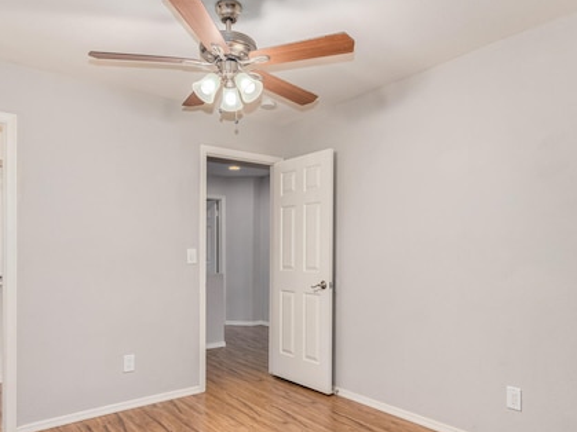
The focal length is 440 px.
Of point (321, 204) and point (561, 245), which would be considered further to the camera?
point (321, 204)

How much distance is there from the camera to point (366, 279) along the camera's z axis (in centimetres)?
343

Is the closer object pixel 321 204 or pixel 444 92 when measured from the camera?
pixel 444 92

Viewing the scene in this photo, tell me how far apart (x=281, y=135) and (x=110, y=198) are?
69.3 inches

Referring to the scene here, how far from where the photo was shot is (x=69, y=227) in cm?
306

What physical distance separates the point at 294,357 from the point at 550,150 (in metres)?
2.54

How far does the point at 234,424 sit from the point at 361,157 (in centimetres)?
221

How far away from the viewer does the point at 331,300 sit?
360cm

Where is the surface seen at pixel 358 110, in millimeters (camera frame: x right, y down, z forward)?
(558, -836, 3598)

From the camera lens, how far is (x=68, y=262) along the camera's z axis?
9.95ft

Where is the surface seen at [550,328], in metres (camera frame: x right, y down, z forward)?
(1.43, 0.62, 2.39)

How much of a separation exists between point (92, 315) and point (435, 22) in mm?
2905

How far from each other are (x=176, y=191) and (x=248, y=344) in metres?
2.71

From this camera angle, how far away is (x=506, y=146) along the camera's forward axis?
8.71ft

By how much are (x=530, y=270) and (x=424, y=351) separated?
0.90 metres

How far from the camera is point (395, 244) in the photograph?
3.23 metres

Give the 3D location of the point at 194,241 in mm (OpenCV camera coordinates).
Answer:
(-788, 218, 3666)

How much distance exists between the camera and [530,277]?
249 cm

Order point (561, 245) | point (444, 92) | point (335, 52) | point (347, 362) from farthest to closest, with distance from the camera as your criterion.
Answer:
point (347, 362)
point (444, 92)
point (561, 245)
point (335, 52)

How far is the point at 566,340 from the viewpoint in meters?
2.32

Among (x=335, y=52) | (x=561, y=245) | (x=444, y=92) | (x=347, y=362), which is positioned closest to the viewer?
(x=335, y=52)

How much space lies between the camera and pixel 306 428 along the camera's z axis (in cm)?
288

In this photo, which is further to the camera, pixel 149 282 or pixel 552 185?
pixel 149 282
